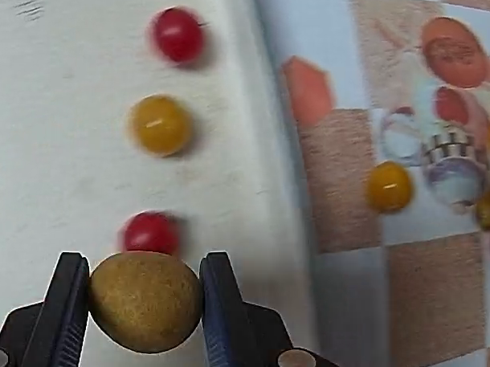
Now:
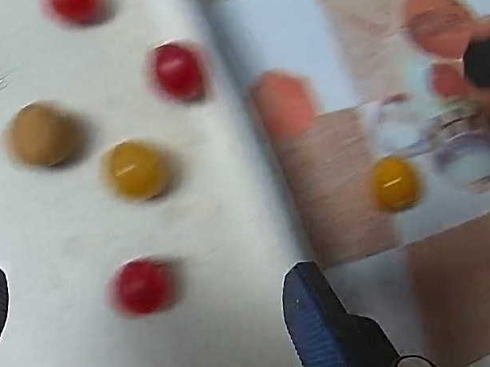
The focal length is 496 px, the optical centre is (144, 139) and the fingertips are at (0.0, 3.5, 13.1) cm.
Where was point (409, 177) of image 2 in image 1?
[404, 185]
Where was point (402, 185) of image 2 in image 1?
[396, 191]
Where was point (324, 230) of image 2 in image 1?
[320, 216]
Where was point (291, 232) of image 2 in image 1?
[299, 212]
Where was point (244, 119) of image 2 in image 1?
[269, 98]
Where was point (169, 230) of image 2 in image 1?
[182, 188]
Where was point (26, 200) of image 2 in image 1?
[44, 134]
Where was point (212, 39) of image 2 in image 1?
[253, 16]
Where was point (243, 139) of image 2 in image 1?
[266, 117]
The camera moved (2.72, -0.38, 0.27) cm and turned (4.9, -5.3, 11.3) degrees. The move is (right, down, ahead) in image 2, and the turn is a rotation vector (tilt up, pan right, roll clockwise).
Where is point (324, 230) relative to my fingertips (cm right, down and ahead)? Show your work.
In image 1: (320, 216)
Lens distortion: noticeable, but triangulation still works here
Without the rotation = (320, 216) rotated by (-4.9, 5.3, -11.3) degrees = (393, 221)
Disparity in x = 393 - 324 = 69 px
Pixels from centre = 393 - 144 = 249 px
Depth = (focal length * move right - pixels from centre * move ahead) / disparity = (496 * 2.72 - 249 * 0.27) / 69 = (1349.12 - 67.23) / 69 = 1281.89 / 69 = 18.6 cm
Right of the camera ~ 7.1 cm
Down from the camera ~ 3.6 cm
From the fingertips = (right, down, depth) - fingertips = (7.1, 3.6, 18.6) - (0.0, 3.5, 13.1) = (7.1, 0.1, 5.5) cm
Between the fingers? no
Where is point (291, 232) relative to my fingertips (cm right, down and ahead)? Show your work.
In image 1: (299, 212)
Lens distortion: small
Without the rotation = (299, 212) rotated by (-4.9, 5.3, -11.3) degrees = (370, 221)
Disparity in x = 370 - 291 = 79 px
Pixels from centre = 370 - 144 = 226 px
Depth = (focal length * move right - pixels from centre * move ahead) / disparity = (496 * 2.72 - 226 * 0.27) / 79 = (1349.12 - 61.02) / 79 = 1288.1 / 79 = 16.3 cm
Right of the camera ~ 5.1 cm
Down from the camera ~ 3.2 cm
From the fingertips = (right, down, depth) - fingertips = (5.1, 3.2, 16.3) - (0.0, 3.5, 13.1) = (5.1, -0.3, 3.2) cm
Between the fingers? no
